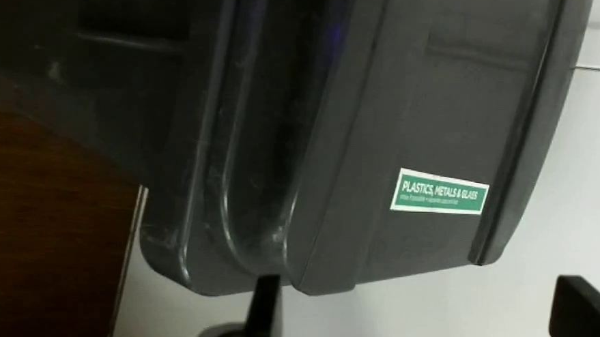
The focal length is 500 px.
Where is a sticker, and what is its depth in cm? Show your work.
Pixel: (440, 192)
Edge pixels: (436, 212), (443, 176)
Size in pixels = sqrt((443 - 436)^2 + (212 - 176)^2) = 37 px
True size: about 3.1 cm
Depth = focal length * true size / size in pixels = 500 * 3.1 / 37 = 41.9 cm
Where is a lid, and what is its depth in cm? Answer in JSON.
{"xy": [461, 112], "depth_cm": 41.9}
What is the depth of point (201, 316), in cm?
112.2
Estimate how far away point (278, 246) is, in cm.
30.4
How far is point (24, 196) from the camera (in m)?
1.081
